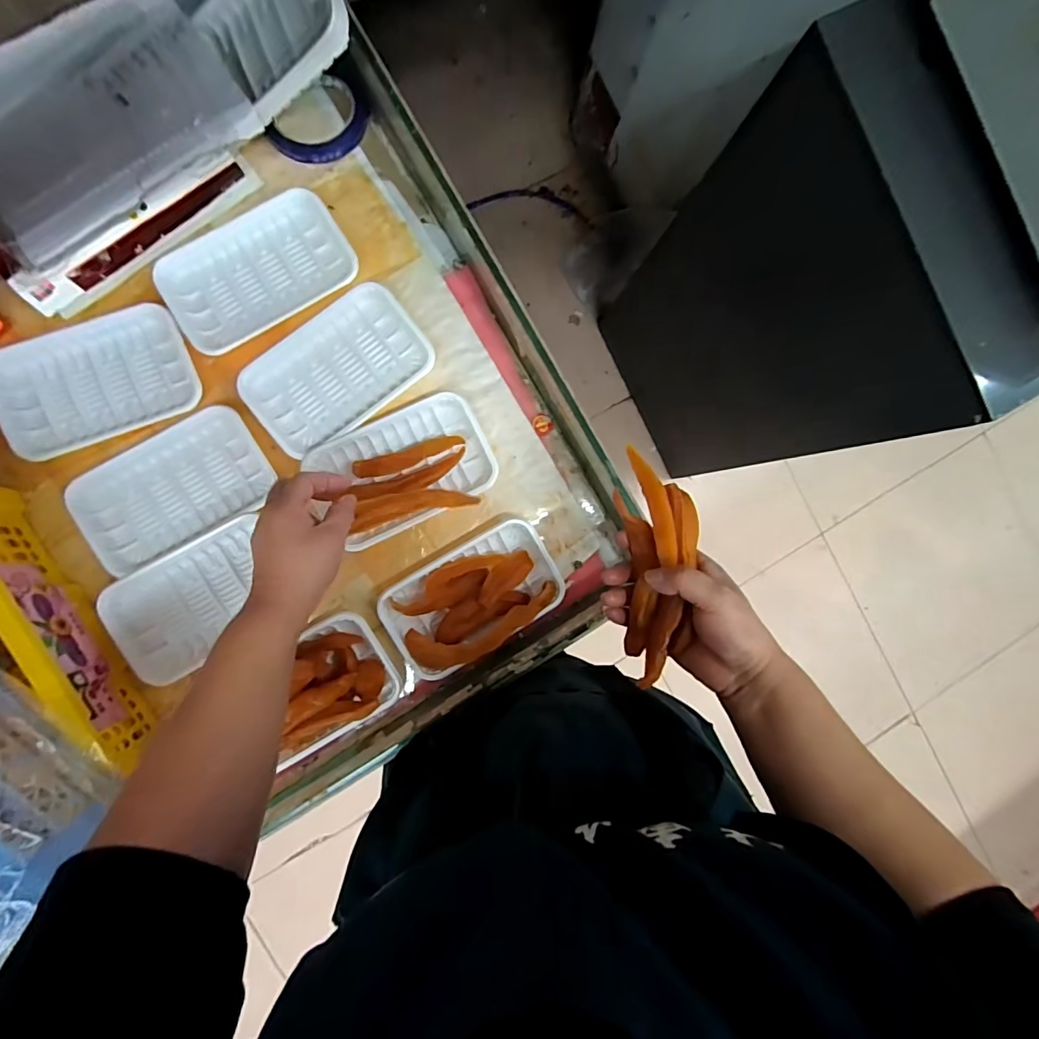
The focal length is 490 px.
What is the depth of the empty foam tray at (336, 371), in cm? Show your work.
Edges: (261, 424), (408, 315)
Real size ≈ 18.6 cm
Apparent size = √((408 - 261)² + (424 - 315)²) = 183 px
Depth = focal length × real size / apparent size = 490 × 18.6 / 183 = 49.8 cm
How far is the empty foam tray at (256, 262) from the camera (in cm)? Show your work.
Edges: (172, 315), (336, 222)
Real size ≈ 18.5 cm
Apparent size = √((336 - 172)² + (315 - 222)²) = 189 px
Depth = focal length × real size / apparent size = 490 × 18.5 / 189 = 48.0 cm
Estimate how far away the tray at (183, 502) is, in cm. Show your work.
Edges: (83, 537), (257, 444)
Real size ≈ 19.8 cm
Apparent size = √((257 - 83)² + (537 - 444)²) = 197 px
Depth = focal length × real size / apparent size = 490 × 19.8 / 197 = 49.2 cm
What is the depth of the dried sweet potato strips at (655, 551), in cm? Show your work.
Edges: (631, 446), (648, 688)
Real size ≈ 18.3 cm
Apparent size = √((648 - 631)² + (688 - 446)²) = 243 px
Depth = focal length × real size / apparent size = 490 × 18.3 / 243 = 36.9 cm
